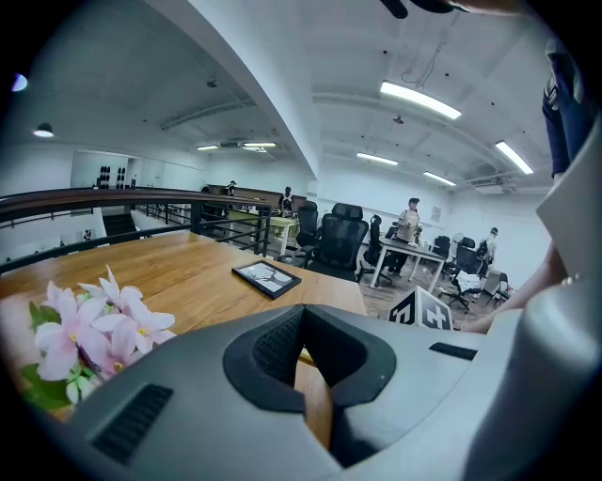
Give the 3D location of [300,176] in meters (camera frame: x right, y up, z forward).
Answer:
(-0.063, 2.415, 5.234)

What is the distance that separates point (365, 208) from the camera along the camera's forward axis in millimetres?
5034

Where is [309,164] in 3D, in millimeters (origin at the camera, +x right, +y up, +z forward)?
(206, 1960, 3527)

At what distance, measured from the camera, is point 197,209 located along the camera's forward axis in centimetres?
89.5

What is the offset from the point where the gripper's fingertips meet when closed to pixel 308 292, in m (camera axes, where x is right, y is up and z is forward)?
(0.015, -0.128, 0.347)

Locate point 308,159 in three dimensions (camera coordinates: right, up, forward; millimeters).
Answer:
(144, 1951, 3227)

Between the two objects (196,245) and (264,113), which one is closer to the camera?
(196,245)

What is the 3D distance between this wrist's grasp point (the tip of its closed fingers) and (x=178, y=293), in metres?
0.390

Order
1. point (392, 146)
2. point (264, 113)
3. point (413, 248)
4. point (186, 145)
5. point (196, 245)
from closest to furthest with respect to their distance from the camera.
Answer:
point (196, 245), point (264, 113), point (413, 248), point (392, 146), point (186, 145)

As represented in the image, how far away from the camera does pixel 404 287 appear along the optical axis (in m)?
2.370

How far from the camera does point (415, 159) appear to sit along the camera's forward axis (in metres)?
3.607

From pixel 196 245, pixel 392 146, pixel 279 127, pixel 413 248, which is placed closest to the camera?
pixel 196 245

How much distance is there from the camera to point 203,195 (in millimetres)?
940

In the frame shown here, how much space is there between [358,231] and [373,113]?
314.7cm

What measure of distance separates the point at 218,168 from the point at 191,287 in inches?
278.39

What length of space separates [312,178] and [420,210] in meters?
4.488

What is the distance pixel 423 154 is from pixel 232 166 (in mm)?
7275

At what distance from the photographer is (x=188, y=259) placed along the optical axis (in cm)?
46.4

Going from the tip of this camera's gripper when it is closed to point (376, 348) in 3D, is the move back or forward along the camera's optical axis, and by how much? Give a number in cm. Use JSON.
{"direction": "back", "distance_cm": 5.7}

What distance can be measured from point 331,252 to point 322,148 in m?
4.674

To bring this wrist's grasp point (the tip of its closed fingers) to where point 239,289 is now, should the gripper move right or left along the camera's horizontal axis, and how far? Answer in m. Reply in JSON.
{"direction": "left", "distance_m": 0.194}

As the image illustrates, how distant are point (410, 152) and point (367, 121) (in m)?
1.970

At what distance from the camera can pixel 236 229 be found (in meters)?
2.634

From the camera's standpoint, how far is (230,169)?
218.30 inches

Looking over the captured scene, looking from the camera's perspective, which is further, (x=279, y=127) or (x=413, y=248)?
(x=413, y=248)

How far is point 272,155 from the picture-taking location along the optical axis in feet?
17.016
